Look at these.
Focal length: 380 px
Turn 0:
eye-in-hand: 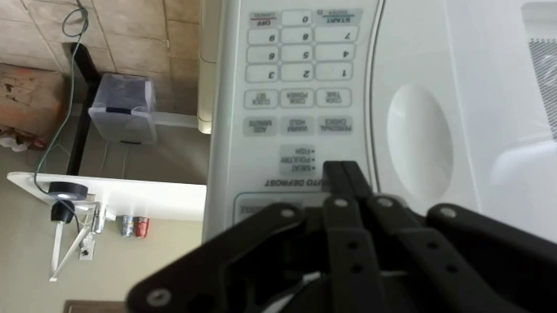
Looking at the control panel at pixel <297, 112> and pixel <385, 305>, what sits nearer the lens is pixel <385, 305>.
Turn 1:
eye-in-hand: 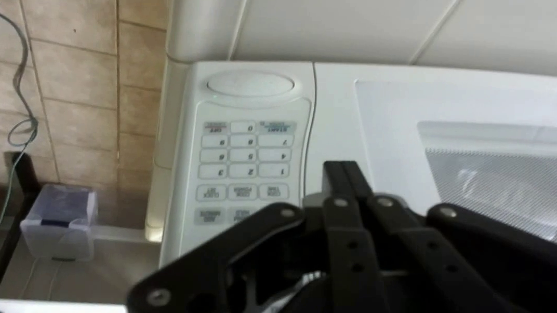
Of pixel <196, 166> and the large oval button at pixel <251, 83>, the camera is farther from the large oval button at pixel <251, 83>.
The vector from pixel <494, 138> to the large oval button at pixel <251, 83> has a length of 19.0 centimetres.
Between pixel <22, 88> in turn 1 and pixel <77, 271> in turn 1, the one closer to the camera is pixel <22, 88> in turn 1.
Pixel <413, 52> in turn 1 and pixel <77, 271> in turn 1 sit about 242.6 centimetres from each other.
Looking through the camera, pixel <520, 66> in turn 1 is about 34.6 centimetres away.
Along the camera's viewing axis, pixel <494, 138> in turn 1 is 29.5 centimetres out.
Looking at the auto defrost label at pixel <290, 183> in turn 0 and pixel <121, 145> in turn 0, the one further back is pixel <121, 145> in turn 0.
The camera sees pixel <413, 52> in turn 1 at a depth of 32.6 centimetres.
